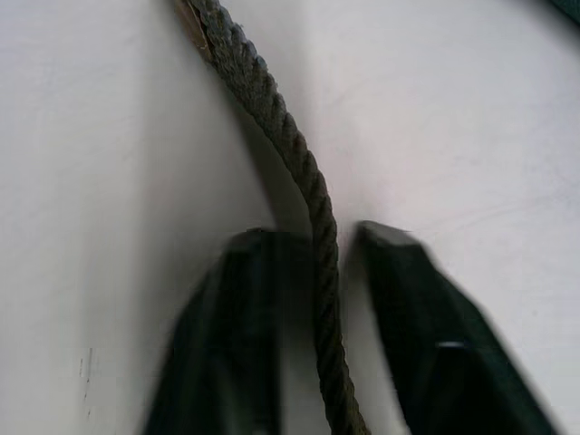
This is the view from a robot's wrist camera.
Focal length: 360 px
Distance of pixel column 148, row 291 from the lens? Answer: 10 centimeters
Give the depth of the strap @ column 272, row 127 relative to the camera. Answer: 9 centimeters
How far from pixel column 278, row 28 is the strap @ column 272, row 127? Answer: 3 centimeters
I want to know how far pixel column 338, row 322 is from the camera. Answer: 9 centimeters
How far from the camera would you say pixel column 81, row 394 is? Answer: 9 centimeters
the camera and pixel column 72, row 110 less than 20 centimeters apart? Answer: yes
